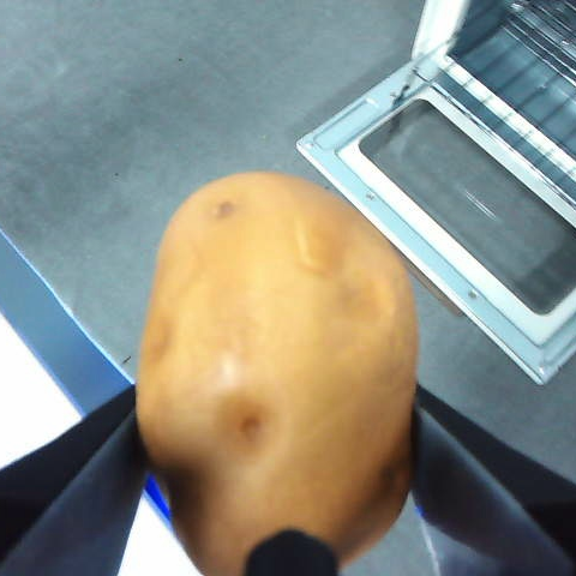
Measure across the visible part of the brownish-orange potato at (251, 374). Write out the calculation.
Real span ≈ 5.3 cm
Edges: (139, 368), (414, 384)
Span in the image = √((414 − 139)² + (384 − 368)²) = 275 px
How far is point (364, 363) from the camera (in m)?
0.092
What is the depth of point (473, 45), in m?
0.518
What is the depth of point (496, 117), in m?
0.500
